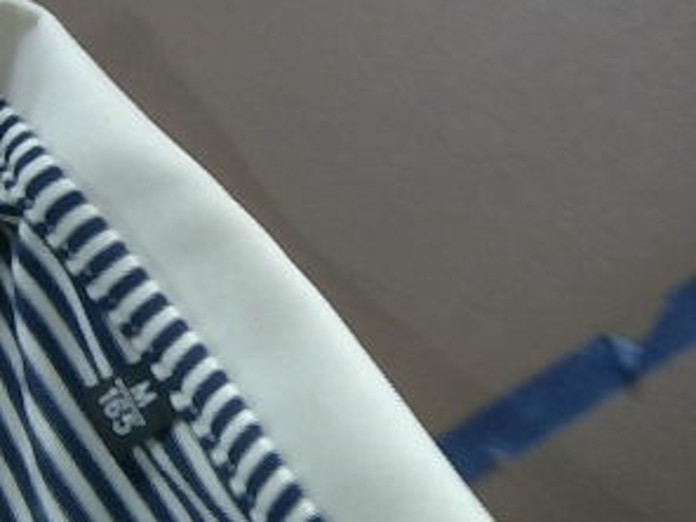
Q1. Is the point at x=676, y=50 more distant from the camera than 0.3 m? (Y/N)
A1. N

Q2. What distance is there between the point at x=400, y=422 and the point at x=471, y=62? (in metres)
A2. 0.072 m

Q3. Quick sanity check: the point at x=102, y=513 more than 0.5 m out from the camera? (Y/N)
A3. N

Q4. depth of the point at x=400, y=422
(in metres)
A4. 0.177 m

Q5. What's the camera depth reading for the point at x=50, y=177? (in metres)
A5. 0.205 m

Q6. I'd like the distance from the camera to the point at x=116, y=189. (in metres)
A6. 0.201 m

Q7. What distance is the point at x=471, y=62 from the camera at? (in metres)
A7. 0.206 m

